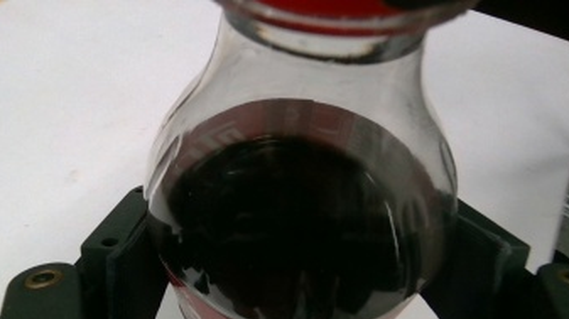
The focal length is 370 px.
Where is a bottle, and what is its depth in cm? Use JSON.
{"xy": [301, 181], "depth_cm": 6.5}
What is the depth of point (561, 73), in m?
0.317
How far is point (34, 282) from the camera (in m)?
0.071
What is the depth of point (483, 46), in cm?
33.6
